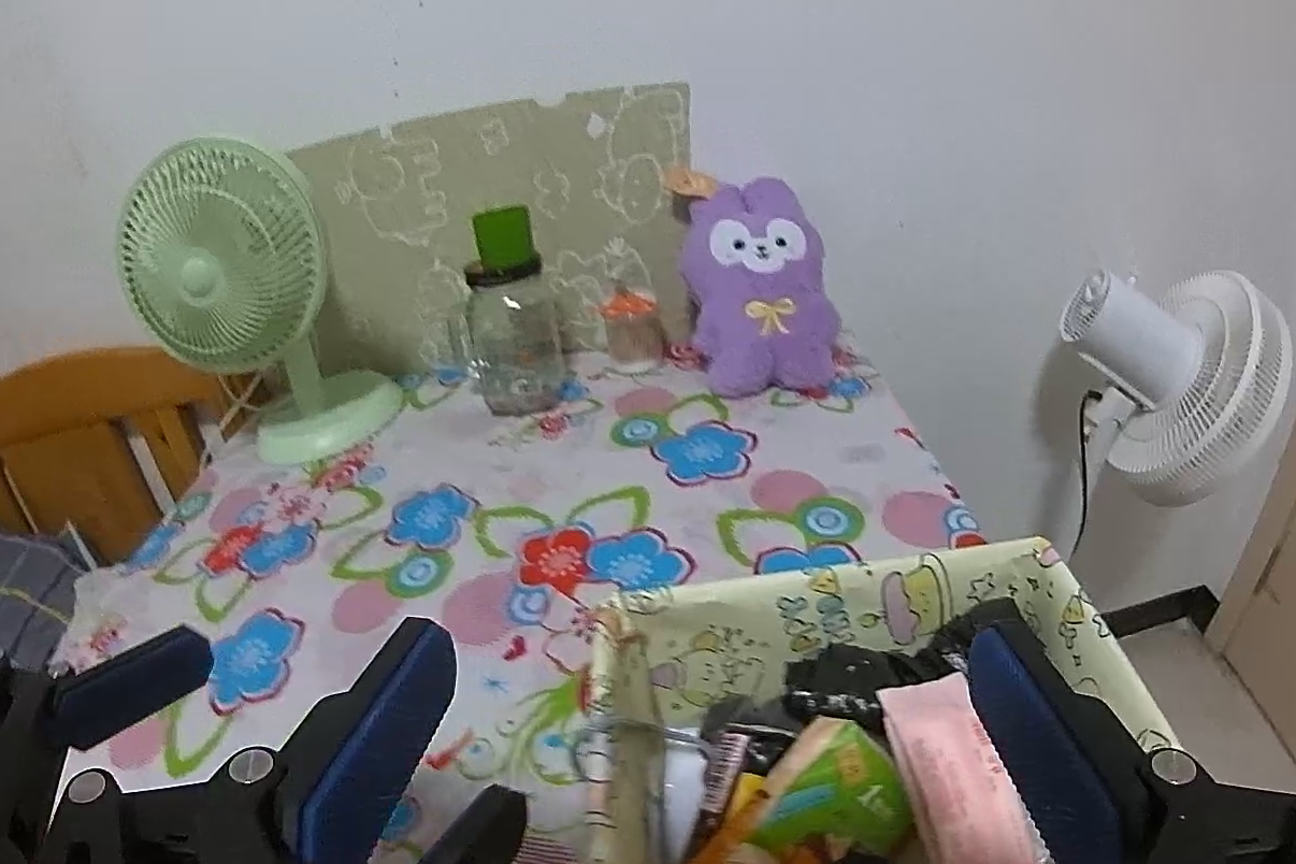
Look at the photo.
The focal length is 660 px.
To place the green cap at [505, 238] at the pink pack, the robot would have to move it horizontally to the right in the image.
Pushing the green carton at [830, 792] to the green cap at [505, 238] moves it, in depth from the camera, farther
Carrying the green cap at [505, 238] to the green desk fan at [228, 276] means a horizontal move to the left in the frame.
